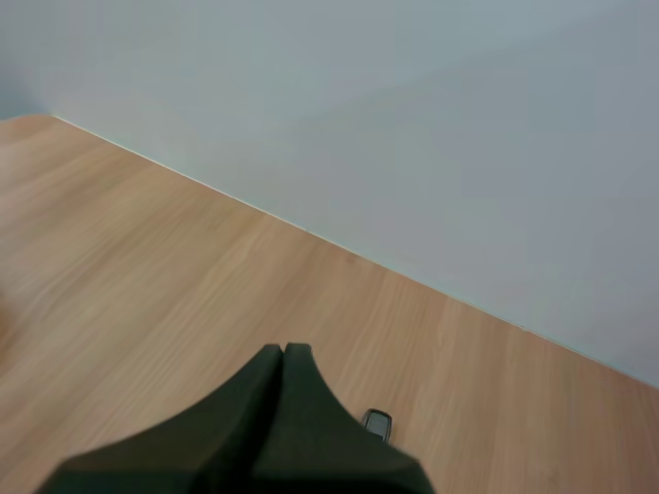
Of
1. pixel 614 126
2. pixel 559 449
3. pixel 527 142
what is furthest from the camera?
pixel 559 449

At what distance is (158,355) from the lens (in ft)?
1.258

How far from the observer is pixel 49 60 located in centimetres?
54.1

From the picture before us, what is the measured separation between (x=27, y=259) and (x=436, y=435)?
1.522ft

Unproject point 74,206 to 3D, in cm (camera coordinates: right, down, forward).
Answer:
(-32.1, -5.6, 49.4)

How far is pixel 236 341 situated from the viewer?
41.0cm

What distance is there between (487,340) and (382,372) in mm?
145

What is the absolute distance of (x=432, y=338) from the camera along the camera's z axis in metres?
0.460

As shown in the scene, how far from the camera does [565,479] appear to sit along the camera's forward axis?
14.76 inches

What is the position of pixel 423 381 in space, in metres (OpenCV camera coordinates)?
(0.096, 0.137, 0.418)

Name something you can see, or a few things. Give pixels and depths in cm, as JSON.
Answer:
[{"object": "car", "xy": [378, 422], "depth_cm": 35.8}]

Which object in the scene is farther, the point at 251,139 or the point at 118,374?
the point at 251,139

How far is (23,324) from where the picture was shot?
378mm

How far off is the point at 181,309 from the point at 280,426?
387 millimetres

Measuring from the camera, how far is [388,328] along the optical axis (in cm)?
45.7

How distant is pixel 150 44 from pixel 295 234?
0.279 meters

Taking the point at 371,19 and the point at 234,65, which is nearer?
the point at 371,19

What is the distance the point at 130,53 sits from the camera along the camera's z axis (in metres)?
0.474
